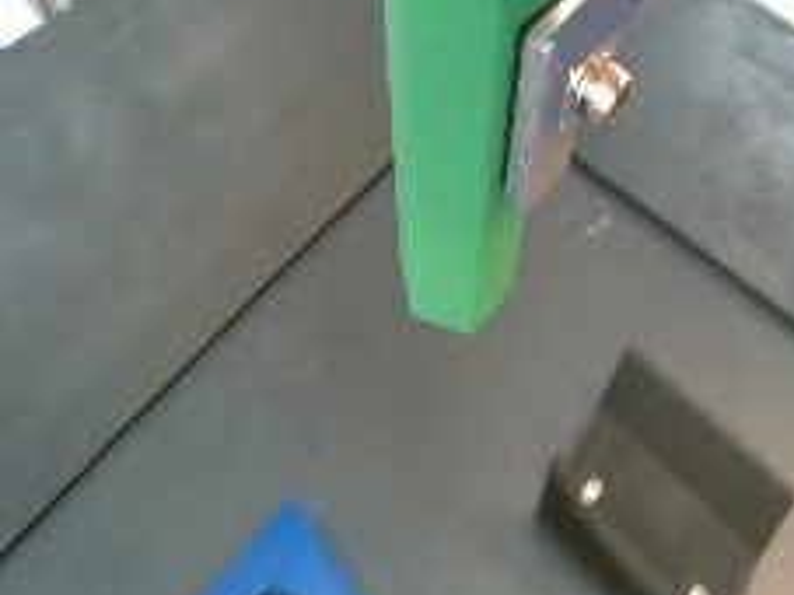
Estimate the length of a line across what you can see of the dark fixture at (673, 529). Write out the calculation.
True span ≈ 11.0 cm
Edges: (619, 591), (745, 449)
Span in the image = √((745 - 619)² + (591 - 449)²) = 190 px
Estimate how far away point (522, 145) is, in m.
0.132
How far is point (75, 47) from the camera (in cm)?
38.4
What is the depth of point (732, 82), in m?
0.449
